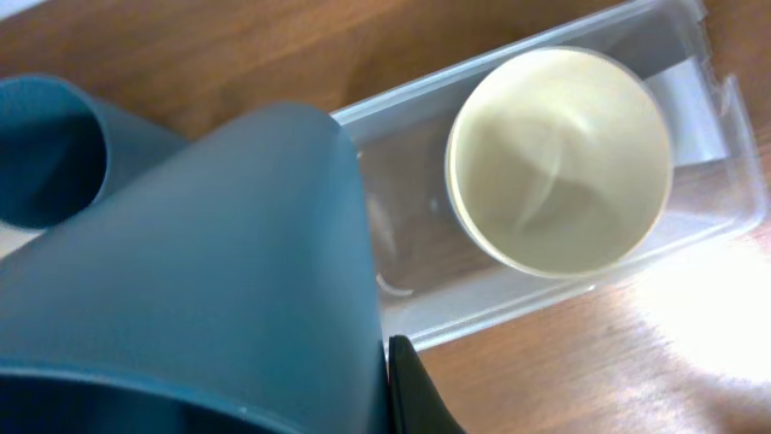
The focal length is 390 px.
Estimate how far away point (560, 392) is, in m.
0.386
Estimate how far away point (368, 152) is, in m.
0.384
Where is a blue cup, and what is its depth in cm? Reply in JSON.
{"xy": [78, 146], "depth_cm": 29.2}
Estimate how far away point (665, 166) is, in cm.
28.7
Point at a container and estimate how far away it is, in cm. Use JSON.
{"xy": [451, 293], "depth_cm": 38.6}
